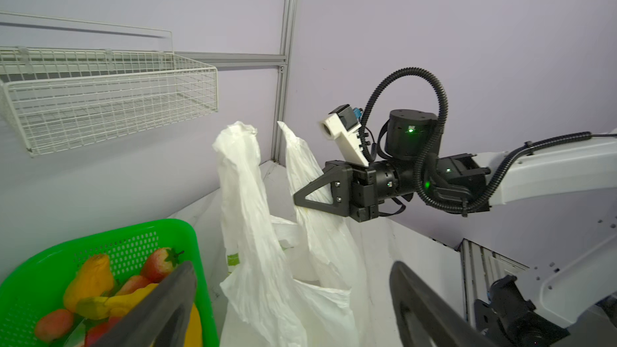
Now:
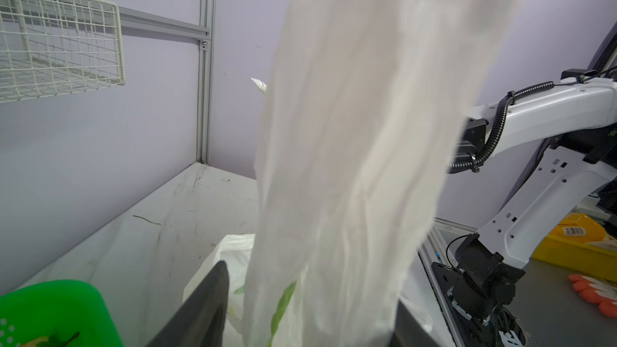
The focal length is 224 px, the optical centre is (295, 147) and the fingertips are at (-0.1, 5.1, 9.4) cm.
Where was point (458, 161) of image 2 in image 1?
[447, 204]
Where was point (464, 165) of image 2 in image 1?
[454, 209]
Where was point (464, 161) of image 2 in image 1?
[455, 205]
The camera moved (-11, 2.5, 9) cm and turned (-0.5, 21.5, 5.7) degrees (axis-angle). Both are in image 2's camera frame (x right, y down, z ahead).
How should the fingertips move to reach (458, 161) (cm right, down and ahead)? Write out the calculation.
Same point in image 1: (447, 204)
Lens distortion: small
Without the rotation = (447, 204) rotated by (0.5, -21.5, -5.7) degrees = (349, 184)
Disparity in x = 349 - 458 = -109 px
Pixels from centre = 349 - 295 = 54 px
Depth = (focal length · move right - pixels from centre · move ahead) / disparity = (224 · (-11) - 54 · 9) / (-109) = (-2464 - 486) / (-109) = -2950 / (-109) = 27.1 cm
Right of the camera ≈ 19.9 cm
Down from the camera ≈ 1.6 cm
Offset = (right, down, depth) - fingertips = (19.9, 1.6, 27.1) - (-0.1, 5.1, 9.4) = (20.0, -3.5, 17.7) cm
Is that point where the fingertips would close? no
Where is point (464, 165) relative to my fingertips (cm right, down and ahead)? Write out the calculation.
Same point in image 1: (454, 209)
Lens distortion: small
Without the rotation = (454, 209) rotated by (0.5, -21.5, -5.7) degrees = (354, 187)
Disparity in x = 354 - 464 = -110 px
Pixels from centre = 354 - 295 = 59 px
Depth = (focal length · move right - pixels from centre · move ahead) / disparity = (224 · (-11) - 59 · 9) / (-110) = (-2464 - 531) / (-110) = -2995 / (-110) = 27.2 cm
Right of the camera ≈ 20.7 cm
Down from the camera ≈ 2.0 cm
Offset = (right, down, depth) - fingertips = (20.7, 2.0, 27.2) - (-0.1, 5.1, 9.4) = (20.8, -3.1, 17.8) cm
Is that point where the fingertips would close? no
